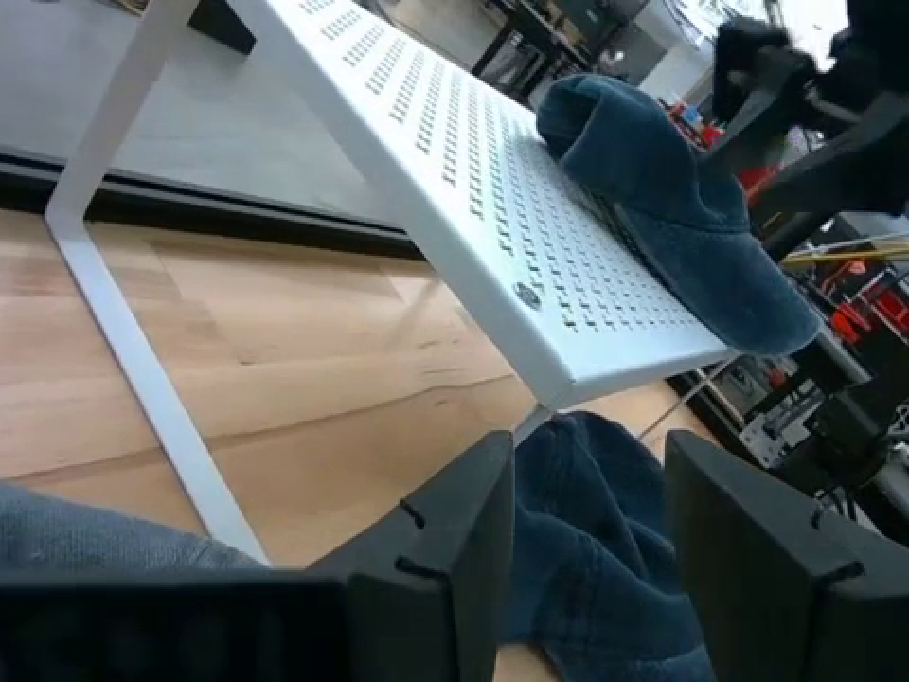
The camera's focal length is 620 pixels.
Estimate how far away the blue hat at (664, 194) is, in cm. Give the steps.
Actual size ≈ 19.4 cm
Opposite edges: (558, 82), (805, 344)
Apparent size = √((805 − 558)² + (344 − 82)²) = 360 px
Distance = focal length × actual size / apparent size = 620 × 19.4 / 360 = 33.4 cm
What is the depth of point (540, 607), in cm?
28.9
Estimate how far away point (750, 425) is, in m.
0.786
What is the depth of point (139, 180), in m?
0.312
